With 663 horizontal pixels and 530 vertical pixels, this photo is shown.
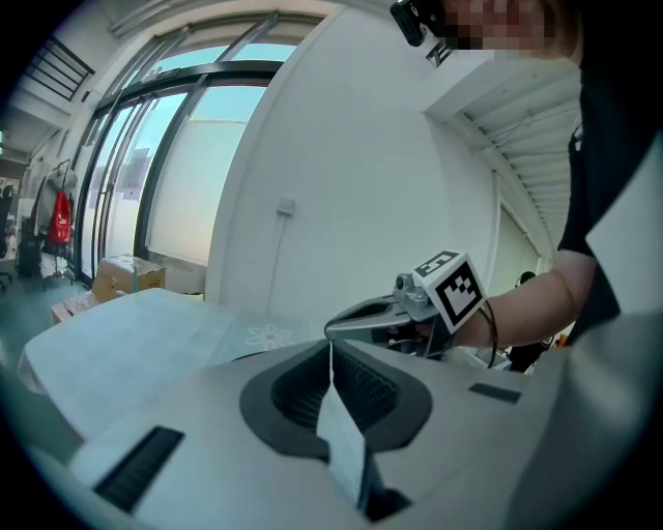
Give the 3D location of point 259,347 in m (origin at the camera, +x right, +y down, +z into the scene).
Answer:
(-0.206, 0.239, 0.392)

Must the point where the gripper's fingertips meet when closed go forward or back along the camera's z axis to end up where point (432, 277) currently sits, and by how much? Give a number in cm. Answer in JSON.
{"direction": "forward", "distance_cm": 3.4}

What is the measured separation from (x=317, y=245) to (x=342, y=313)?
68.3 cm

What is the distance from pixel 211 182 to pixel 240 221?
689 millimetres

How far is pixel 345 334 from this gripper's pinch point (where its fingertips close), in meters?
0.073

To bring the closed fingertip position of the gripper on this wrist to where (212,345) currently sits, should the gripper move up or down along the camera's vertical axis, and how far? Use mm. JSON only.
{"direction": "down", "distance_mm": 166}

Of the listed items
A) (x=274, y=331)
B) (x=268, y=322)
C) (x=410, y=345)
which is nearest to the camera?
(x=410, y=345)

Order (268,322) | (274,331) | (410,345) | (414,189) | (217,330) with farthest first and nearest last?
(414,189)
(268,322)
(274,331)
(217,330)
(410,345)

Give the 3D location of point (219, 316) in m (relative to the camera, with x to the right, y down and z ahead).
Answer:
(-0.406, 0.190, 0.478)

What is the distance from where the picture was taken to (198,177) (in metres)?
0.983

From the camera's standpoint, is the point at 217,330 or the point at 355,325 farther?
the point at 217,330

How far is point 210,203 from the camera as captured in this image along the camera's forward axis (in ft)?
3.404

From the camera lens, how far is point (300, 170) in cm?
81.4

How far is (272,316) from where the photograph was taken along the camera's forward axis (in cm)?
60.1

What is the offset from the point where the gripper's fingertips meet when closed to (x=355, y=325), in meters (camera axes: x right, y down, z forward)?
(0.020, 0.019, 0.063)

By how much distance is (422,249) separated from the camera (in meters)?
1.019

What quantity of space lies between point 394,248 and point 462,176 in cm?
106.1

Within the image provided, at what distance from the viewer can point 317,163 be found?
82.6cm

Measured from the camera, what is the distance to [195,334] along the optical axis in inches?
13.42

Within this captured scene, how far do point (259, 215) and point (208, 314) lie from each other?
560 mm

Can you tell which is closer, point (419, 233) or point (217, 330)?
point (217, 330)

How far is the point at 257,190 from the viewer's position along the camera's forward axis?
0.781 m

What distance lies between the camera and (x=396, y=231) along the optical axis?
0.962 metres

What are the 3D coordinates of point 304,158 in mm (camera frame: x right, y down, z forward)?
(-161, -617, 809)

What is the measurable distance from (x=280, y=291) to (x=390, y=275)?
0.689 m

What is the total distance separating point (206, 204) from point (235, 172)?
56.9 centimetres
